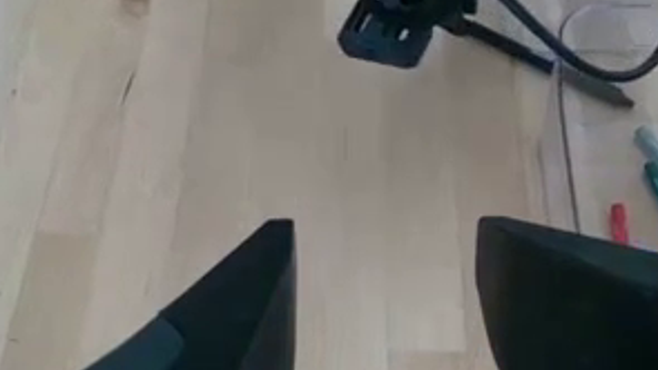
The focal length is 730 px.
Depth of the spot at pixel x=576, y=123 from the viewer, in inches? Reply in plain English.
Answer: The spot at pixel x=576, y=123 sits 20.4 in from the camera.
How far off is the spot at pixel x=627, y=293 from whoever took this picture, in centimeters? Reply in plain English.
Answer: The camera is separated from the spot at pixel x=627, y=293 by 7.1 cm.
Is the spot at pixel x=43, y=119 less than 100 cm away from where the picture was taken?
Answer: Yes
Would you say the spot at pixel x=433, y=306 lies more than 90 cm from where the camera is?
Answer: No
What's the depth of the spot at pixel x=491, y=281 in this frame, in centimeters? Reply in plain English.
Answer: Measured from the camera, the spot at pixel x=491, y=281 is 10.8 cm away.
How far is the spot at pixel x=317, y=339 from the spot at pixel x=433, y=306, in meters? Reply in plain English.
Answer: Straight-line distance, the spot at pixel x=317, y=339 to the spot at pixel x=433, y=306: 0.075 m.
